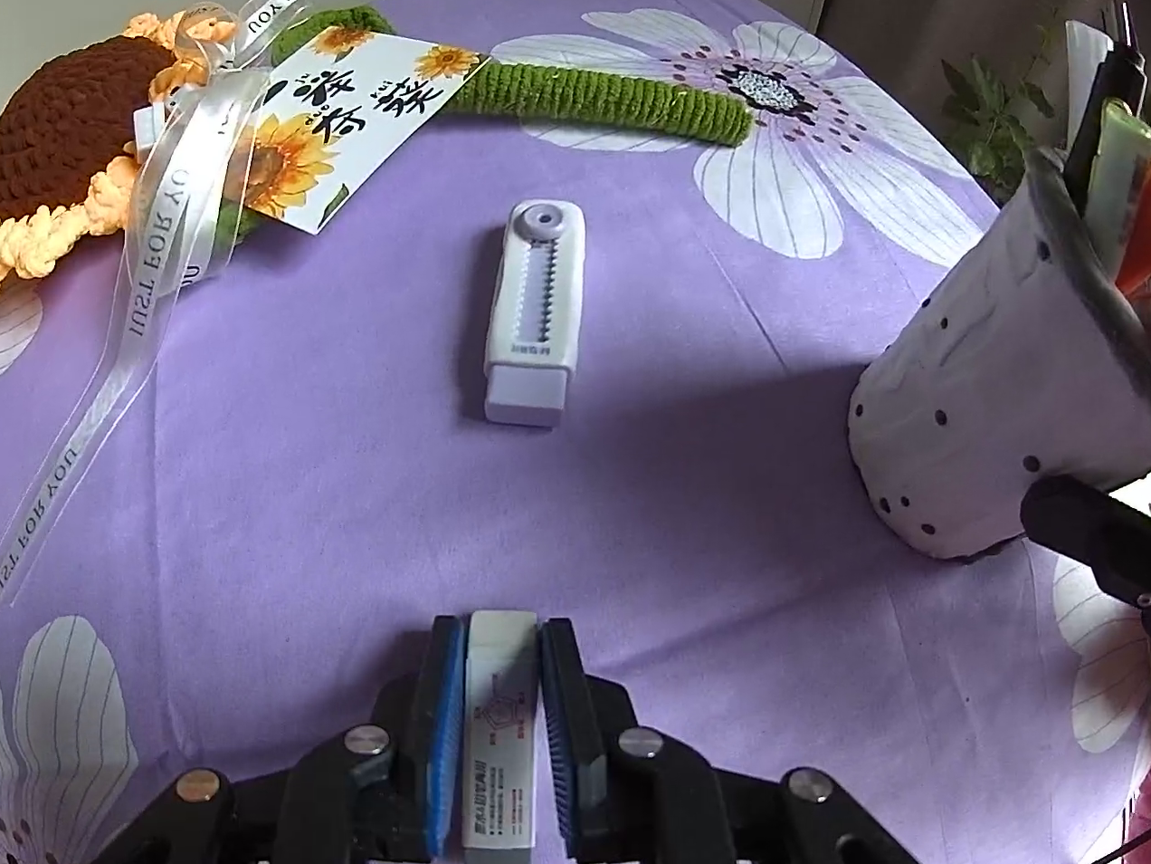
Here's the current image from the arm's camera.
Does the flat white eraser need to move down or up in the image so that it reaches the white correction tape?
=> up
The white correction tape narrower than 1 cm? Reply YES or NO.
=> NO.
